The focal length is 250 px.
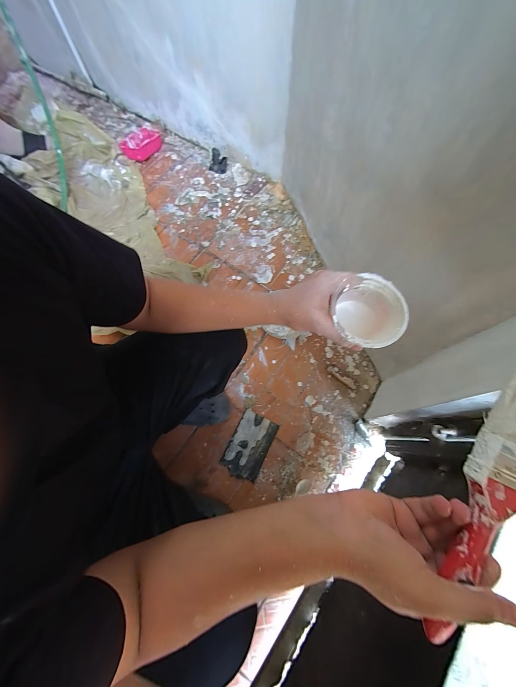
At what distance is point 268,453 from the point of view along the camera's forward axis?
0.730 metres

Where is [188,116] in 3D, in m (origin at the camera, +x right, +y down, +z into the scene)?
(-0.297, -0.973, 1.065)

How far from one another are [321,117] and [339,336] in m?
0.709

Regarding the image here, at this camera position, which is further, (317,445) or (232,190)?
(232,190)

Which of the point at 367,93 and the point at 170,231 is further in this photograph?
the point at 170,231

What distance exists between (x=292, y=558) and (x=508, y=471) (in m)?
0.184

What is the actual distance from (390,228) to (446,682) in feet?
2.229

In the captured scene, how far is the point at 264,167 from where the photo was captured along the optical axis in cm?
104.1

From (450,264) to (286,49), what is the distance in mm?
811

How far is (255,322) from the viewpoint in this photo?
1.185 feet

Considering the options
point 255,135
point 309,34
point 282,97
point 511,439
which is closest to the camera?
point 511,439

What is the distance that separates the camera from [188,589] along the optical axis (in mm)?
228

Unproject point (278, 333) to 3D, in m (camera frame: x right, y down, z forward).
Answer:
(0.070, -0.033, 0.833)

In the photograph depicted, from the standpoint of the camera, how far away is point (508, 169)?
1.016 feet

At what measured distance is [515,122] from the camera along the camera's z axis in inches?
11.51

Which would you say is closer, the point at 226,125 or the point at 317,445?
the point at 317,445

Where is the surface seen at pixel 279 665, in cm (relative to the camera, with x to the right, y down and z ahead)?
(4.6, 67.9, 52.4)

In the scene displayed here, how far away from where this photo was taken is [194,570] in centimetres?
23.8

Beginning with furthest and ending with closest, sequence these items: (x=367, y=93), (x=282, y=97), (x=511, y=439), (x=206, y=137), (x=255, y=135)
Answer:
(x=206, y=137)
(x=255, y=135)
(x=282, y=97)
(x=367, y=93)
(x=511, y=439)

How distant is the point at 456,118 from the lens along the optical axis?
0.357 m

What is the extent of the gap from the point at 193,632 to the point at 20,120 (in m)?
2.078

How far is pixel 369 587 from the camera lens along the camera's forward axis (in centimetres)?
19.3

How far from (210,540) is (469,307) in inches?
19.91
